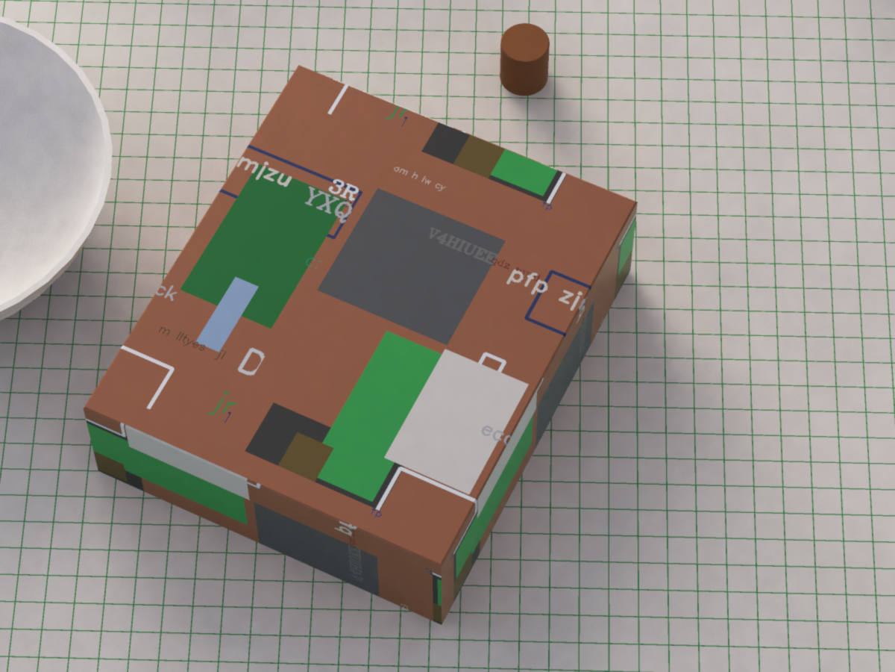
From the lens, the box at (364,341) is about 120 centimeters away.
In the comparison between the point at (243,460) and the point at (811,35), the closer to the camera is the point at (243,460).
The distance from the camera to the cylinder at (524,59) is 132 centimeters.
